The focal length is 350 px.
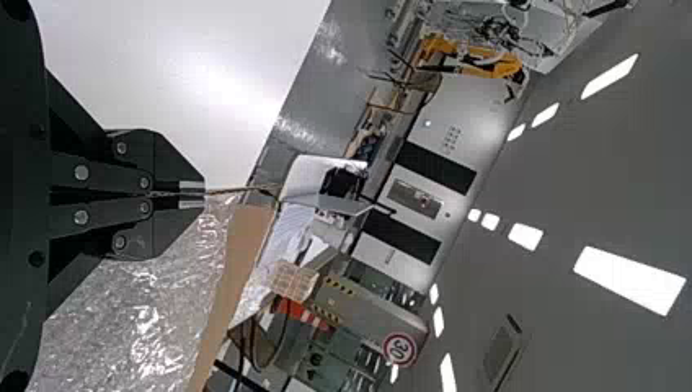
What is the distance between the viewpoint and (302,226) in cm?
140.3

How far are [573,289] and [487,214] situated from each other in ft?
15.776

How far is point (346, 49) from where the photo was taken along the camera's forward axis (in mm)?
3099

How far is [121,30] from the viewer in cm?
29.5

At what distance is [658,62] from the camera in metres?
3.712

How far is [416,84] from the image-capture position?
437.6 cm

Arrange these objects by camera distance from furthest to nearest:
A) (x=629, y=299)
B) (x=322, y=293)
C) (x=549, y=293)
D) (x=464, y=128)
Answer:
(x=464, y=128) → (x=322, y=293) → (x=549, y=293) → (x=629, y=299)

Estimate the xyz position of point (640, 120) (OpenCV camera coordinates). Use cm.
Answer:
(295.6, -75.1, 351.4)

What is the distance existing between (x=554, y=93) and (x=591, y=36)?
1162 mm

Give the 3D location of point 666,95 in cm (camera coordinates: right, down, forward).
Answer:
(299.8, -92.9, 327.9)

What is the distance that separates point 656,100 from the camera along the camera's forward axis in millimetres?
3402

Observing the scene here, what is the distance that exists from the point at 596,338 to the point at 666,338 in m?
0.602

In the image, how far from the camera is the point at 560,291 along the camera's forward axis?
339.6 centimetres

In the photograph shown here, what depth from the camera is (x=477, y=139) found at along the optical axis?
404.59 inches

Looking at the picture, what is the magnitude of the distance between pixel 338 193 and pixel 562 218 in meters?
3.685

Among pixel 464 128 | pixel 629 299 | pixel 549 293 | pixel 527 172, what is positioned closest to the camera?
pixel 629 299

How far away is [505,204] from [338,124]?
14.978 ft

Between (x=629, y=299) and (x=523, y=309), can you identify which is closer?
(x=629, y=299)

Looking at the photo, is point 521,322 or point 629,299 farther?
point 521,322

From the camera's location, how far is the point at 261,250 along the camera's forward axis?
3.608 feet

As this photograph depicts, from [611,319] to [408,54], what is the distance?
4107 mm

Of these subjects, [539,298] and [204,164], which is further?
[539,298]

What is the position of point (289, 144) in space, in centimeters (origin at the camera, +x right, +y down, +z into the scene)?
(-46.8, -41.4, 291.9)
